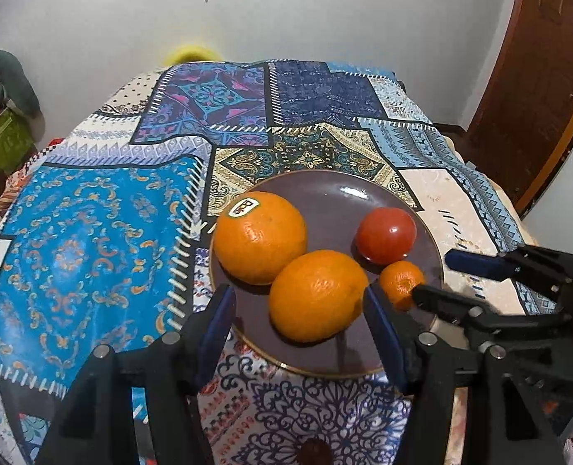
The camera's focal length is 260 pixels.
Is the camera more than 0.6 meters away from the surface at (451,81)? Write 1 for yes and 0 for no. 1
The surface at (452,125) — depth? 1.715 meters.
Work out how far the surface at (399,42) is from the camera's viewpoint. 1.068 meters.
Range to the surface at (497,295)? 0.202 meters.
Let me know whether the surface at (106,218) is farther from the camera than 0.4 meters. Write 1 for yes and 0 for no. 0
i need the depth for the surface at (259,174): 0.284 meters.
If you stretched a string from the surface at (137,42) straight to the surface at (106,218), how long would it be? 1.123 meters.
